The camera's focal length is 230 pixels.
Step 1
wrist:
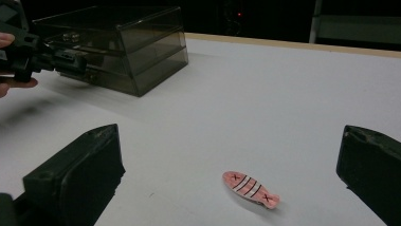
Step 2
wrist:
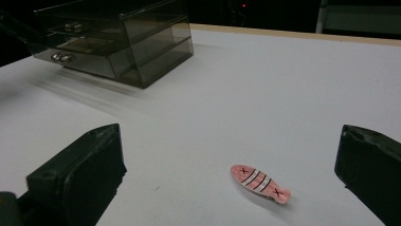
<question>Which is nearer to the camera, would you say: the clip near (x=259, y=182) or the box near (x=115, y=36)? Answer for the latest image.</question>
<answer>clip</answer>
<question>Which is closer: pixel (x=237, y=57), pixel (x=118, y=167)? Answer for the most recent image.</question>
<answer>pixel (x=118, y=167)</answer>
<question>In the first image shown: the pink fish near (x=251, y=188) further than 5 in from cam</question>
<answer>Yes.</answer>
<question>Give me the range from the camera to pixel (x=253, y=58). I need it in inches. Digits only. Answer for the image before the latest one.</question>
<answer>16.6</answer>
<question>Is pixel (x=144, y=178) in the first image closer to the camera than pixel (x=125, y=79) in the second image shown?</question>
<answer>Yes.</answer>
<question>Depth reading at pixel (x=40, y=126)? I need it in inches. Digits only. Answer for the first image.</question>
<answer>12.7</answer>
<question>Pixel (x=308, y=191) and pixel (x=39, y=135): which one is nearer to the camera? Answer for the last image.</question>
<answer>pixel (x=308, y=191)</answer>
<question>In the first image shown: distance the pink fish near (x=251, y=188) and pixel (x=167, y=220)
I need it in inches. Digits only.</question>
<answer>2.8</answer>
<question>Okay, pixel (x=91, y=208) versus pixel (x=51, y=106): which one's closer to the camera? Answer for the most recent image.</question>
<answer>pixel (x=91, y=208)</answer>
